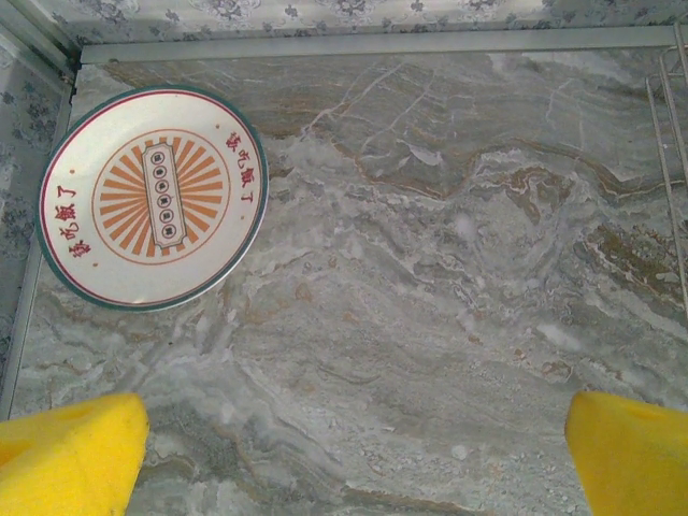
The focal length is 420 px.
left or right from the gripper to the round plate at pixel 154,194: left
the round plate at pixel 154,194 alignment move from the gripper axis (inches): left by 6.8, down by 1.4
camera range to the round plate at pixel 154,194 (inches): 14.3
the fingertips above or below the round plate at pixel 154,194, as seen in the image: below
